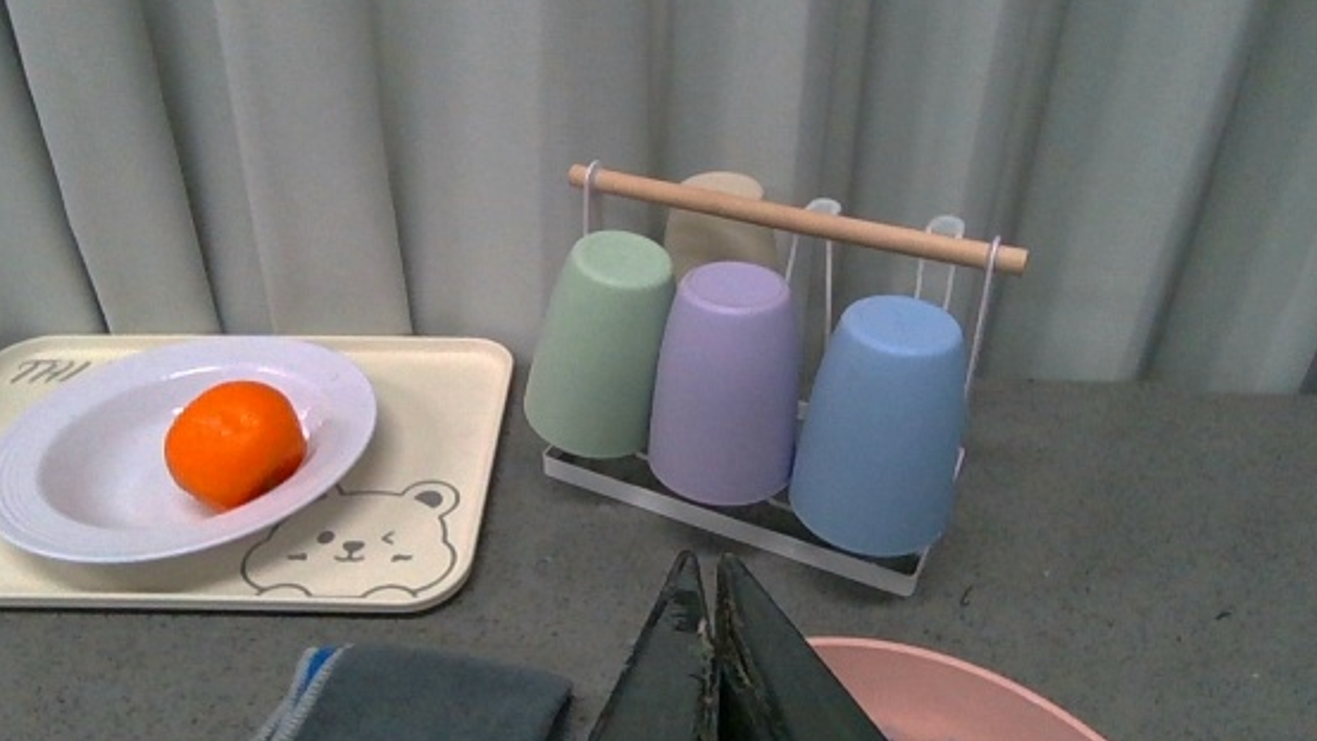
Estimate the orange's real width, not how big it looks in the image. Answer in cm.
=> About 7.6 centimetres across.
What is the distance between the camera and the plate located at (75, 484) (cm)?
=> It's about 56.5 centimetres away.
